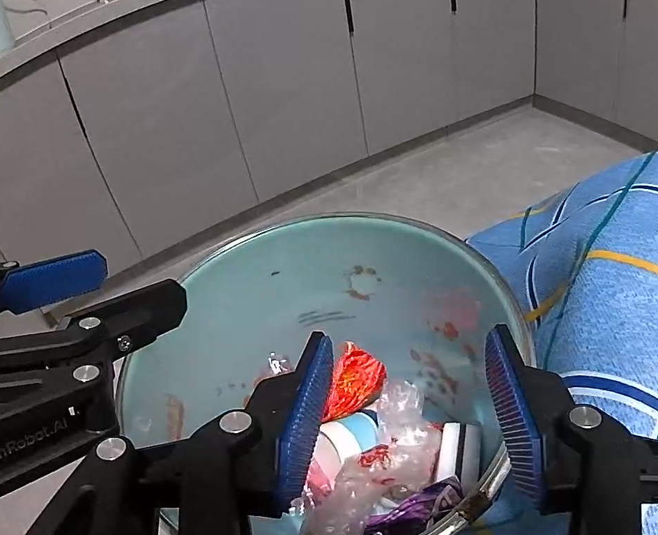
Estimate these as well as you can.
Going by depth from the camera, is the surface at (x=302, y=19) the nearer one relative to the surface at (x=601, y=185)? (yes/no)
Answer: no
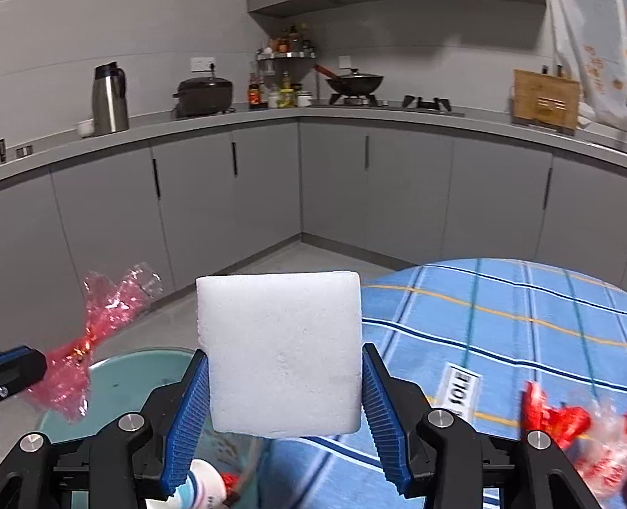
Going by depth from the camera, is the surface at (x=422, y=236) the nearer one relative to the surface at (x=526, y=361)? (yes/no)
Answer: no
